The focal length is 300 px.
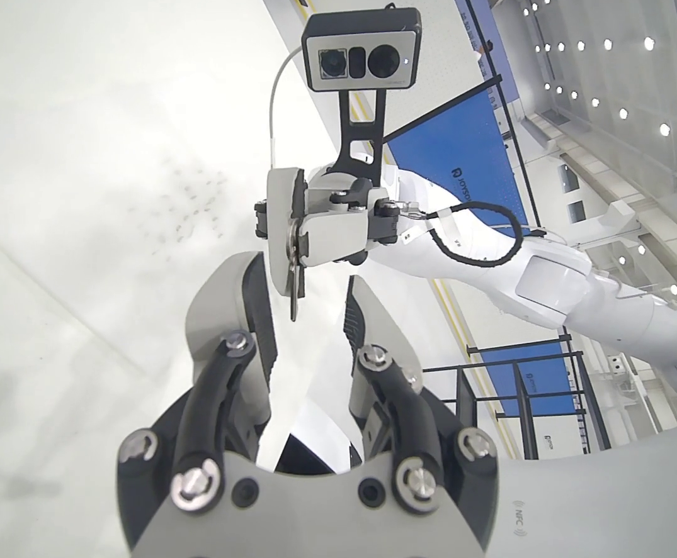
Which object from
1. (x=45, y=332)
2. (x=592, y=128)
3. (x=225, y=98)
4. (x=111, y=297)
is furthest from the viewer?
(x=592, y=128)

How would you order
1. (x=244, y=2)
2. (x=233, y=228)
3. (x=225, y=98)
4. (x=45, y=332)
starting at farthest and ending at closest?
(x=244, y=2)
(x=225, y=98)
(x=233, y=228)
(x=45, y=332)

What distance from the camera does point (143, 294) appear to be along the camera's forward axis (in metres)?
0.234

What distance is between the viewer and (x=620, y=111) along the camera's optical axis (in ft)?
17.992

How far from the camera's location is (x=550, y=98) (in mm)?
6856

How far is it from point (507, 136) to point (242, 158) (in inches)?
124.19

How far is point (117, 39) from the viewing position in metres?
0.259

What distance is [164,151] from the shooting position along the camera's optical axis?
0.279m

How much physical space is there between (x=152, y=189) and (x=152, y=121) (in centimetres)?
7.2

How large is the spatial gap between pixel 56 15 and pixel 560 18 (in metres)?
8.684

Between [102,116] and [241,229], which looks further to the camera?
[241,229]

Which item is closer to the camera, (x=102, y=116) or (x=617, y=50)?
(x=102, y=116)

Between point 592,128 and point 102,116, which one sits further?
point 592,128

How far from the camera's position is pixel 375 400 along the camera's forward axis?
8.1cm

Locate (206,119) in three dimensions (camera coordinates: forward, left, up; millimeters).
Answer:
(339, 152, 186)

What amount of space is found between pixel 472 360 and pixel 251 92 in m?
4.910

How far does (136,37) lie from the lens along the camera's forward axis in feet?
0.910

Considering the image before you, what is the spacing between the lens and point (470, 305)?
4.199 m

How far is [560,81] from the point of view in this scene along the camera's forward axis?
656.9cm

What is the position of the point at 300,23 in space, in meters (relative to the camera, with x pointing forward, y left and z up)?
(2.506, 0.316, 2.169)

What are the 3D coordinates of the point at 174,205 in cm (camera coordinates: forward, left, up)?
(27.7, 15.6, 7.1)

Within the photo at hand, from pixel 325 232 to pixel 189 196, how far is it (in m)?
0.221

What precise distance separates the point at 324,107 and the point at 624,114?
617.7cm
